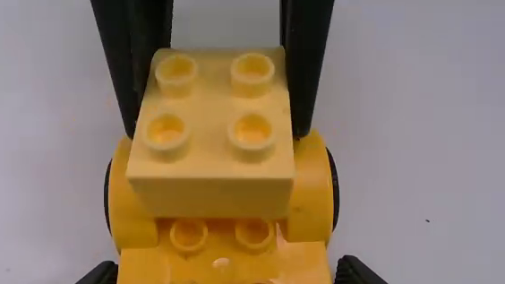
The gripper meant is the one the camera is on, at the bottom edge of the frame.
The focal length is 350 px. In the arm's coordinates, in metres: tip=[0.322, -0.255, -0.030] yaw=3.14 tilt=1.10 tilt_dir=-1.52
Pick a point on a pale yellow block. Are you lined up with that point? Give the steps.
Pale yellow block: at (212, 195)
Spot straight below the gripper: (227, 279)
Error right in the image ≈ 0.001 m
Error up in the image ≈ 0.007 m
Image right, in the arm's axes = (cos(yaw), sin(yaw)) = (cos(3.14), sin(3.14)) = (-1.000, 0.002)
Image up, in the arm's axes = (-sin(yaw), cos(yaw)) = (-0.002, -1.000)
Move = error right × image right + error up × image up = 0.001 × (-1.000, 0.002) + 0.007 × (-0.002, -1.000) = (-0.001, -0.007) m
New position = tip + move = (0.322, -0.255) + (-0.001, -0.007) = (0.321, -0.262) m
Distance to move = √((-0.001)² + (-0.007)²) = 0.007 m
Lined up (within 0.02 m)? 0.007 < 0.02, so yes
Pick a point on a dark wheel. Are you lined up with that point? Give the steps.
Dark wheel: at (335, 190)
Spot straight below the gripper: (227, 279)
Error right in the image ≈ 0.030 m
Error up in the image ≈ 0.018 m
Image right, in the arm's axes = (cos(yaw), sin(yaw)) = (cos(3.14), sin(3.14)) = (-1.000, 0.002)
Image up, in the arm's axes = (-sin(yaw), cos(yaw)) = (-0.002, -1.000)
Move = error right × image right + error up × image up = 0.030 × (-1.000, 0.002) + 0.018 × (-0.002, -1.000) = (-0.030, -0.018) m
New position = tip + move = (0.322, -0.255) + (-0.030, -0.018) = (0.292, -0.273) m
Distance to move = √((-0.030)² + (-0.018)²) = 0.035 m
Lined up (within 0.02 m)? 0.035 ≥ 0.02, so no
